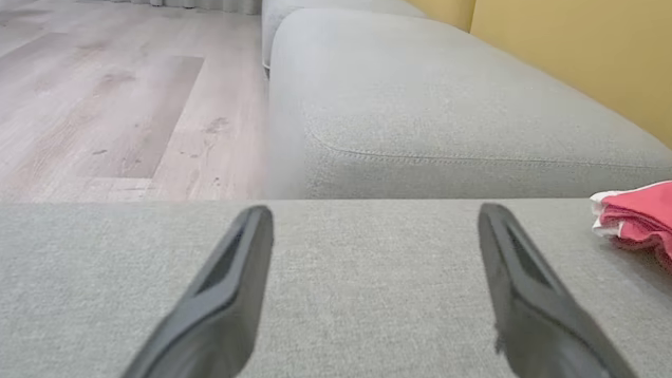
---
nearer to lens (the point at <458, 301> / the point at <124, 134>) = point at <458, 301>
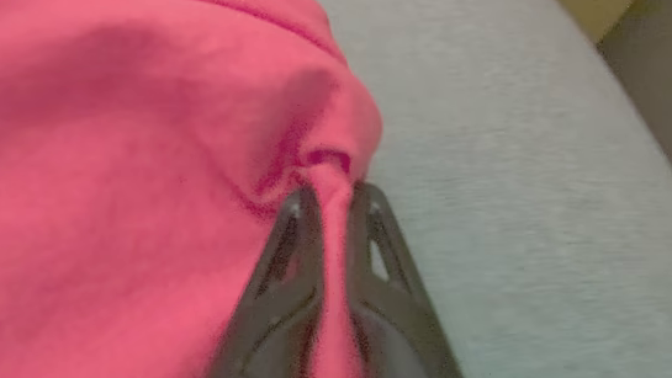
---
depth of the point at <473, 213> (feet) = 0.6
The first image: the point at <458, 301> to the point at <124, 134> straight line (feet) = 4.4
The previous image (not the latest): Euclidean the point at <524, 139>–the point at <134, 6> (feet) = 10.5
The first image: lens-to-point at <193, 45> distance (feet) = 8.0
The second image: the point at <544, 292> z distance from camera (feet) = 0.6
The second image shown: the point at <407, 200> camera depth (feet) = 0.6
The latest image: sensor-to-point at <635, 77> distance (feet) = 1.7
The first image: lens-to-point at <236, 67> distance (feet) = 7.1
